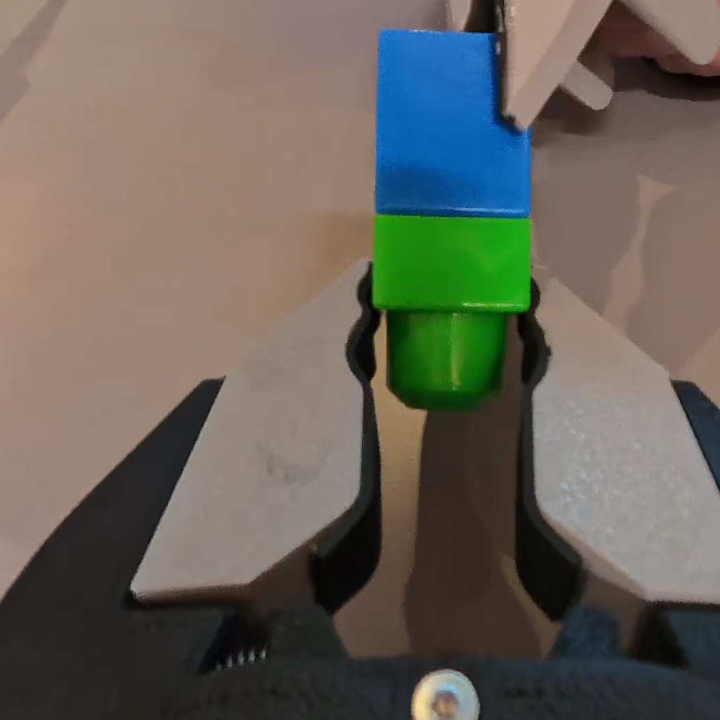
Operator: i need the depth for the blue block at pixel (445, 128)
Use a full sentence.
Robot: The blue block at pixel (445, 128) is at a depth of 4.2 inches.
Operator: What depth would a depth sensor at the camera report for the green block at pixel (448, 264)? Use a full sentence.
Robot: The estimated depth of the green block at pixel (448, 264) from the camera is 4.2 inches.
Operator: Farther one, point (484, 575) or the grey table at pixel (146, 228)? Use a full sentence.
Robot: Ranking point (484, 575) and the grey table at pixel (146, 228) by depth, the farther comes out as the grey table at pixel (146, 228).
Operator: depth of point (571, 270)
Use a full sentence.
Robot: The distance from the camera to point (571, 270) is 7.2 inches.
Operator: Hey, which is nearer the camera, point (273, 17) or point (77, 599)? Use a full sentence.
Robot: Of point (77, 599) and point (273, 17), the one nearer the lens is point (77, 599).
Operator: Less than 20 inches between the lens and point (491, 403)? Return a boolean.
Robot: true
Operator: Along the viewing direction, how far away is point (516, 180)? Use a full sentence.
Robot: The depth of point (516, 180) is 4.1 inches.
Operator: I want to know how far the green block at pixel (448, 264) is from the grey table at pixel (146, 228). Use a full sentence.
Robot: The 3D distance between the green block at pixel (448, 264) and the grey table at pixel (146, 228) comes to 7.2 inches.
